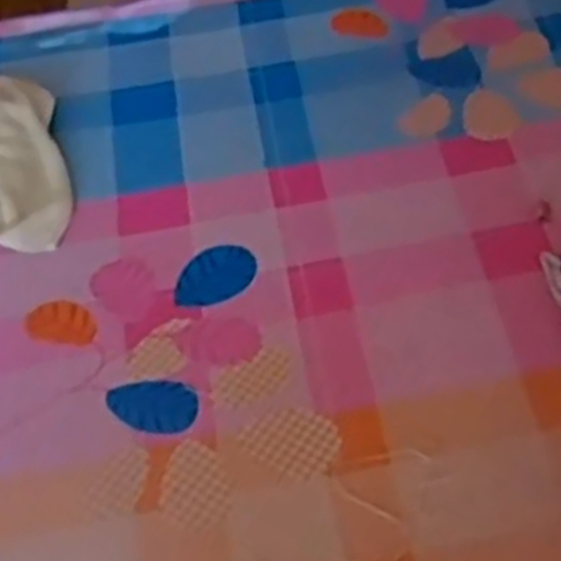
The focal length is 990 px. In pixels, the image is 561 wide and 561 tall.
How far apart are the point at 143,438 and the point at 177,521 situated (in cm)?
8.5

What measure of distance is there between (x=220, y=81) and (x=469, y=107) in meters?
0.293

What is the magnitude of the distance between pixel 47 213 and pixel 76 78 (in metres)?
0.217

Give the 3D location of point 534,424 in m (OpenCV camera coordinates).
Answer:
(0.224, 0.127, 0.867)

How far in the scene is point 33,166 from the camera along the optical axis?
108.2 cm

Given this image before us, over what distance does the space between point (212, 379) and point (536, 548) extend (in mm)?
325

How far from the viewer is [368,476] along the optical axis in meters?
0.861

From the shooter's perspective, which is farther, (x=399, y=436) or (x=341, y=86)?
(x=341, y=86)

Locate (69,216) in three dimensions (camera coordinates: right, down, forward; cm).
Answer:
(-22.0, -6.8, 106.0)

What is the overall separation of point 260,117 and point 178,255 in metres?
0.206

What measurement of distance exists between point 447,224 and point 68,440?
422mm

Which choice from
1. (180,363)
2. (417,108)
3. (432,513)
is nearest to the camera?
(432,513)

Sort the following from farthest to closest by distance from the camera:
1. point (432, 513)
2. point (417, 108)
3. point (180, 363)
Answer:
point (417, 108), point (180, 363), point (432, 513)

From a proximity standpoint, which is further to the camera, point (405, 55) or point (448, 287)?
point (405, 55)

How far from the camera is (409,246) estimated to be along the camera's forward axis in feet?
3.278

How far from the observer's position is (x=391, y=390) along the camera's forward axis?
2.973 ft

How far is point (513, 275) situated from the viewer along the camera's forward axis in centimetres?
95.7

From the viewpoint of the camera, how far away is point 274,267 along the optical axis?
1.001 meters

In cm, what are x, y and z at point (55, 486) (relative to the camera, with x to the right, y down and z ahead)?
(-19.2, 17.7, 88.3)

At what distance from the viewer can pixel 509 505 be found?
833mm

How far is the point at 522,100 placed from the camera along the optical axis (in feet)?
3.645

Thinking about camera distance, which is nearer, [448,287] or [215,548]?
[215,548]

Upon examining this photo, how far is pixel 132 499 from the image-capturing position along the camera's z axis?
2.854 ft
